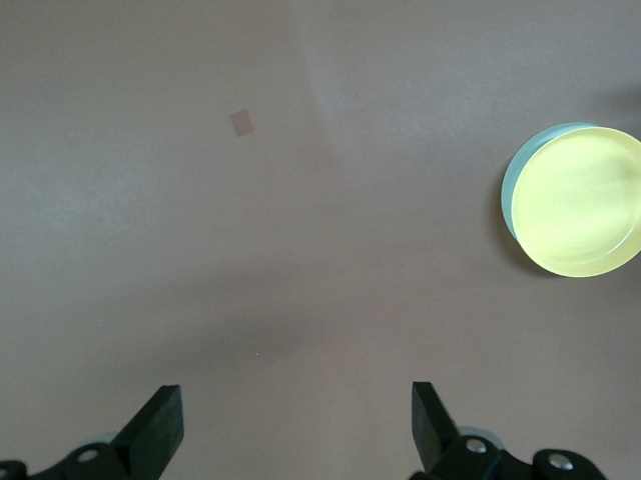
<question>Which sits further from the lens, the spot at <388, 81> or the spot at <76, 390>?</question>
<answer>the spot at <76, 390></answer>
